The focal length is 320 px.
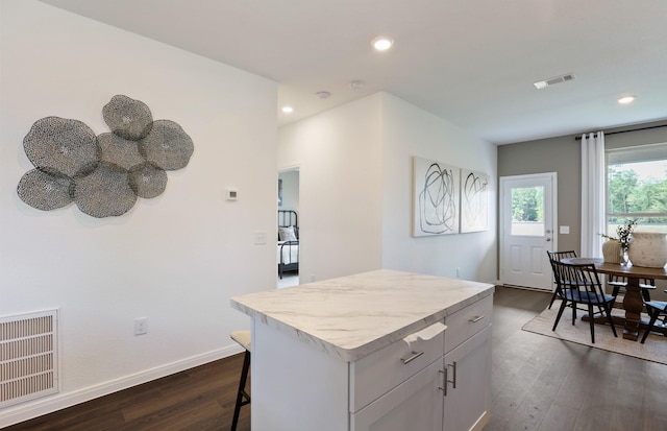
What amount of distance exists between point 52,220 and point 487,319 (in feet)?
9.01

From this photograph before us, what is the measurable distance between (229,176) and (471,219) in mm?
3884

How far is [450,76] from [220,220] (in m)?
2.62

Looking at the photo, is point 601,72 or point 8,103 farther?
point 601,72

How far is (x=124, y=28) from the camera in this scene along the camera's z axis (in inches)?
93.4

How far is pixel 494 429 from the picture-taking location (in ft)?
6.29

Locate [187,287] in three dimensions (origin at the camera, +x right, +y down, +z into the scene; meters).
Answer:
(-1.22, 0.60, 2.69)

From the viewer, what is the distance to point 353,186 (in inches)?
154

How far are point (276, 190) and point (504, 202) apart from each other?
4.72 metres

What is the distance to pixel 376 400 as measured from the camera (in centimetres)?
107

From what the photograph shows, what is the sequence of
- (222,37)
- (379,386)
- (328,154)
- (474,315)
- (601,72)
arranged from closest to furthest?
(379,386), (474,315), (222,37), (601,72), (328,154)

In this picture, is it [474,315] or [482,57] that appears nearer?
[474,315]

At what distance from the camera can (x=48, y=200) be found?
2072 millimetres

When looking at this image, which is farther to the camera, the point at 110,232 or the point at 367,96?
the point at 367,96

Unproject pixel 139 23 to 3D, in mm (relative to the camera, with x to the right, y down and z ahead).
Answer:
(-1395, -1376, 2314)

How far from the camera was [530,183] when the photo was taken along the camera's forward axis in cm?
579

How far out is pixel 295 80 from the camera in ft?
10.8

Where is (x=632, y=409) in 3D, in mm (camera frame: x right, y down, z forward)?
(1956, 1270, 2113)

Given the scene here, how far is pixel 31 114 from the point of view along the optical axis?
2.03 meters

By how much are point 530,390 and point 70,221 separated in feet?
11.3

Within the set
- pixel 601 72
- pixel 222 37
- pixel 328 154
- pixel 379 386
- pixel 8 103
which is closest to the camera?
pixel 379 386

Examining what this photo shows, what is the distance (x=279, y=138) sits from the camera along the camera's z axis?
5051 mm

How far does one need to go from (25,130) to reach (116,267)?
102cm
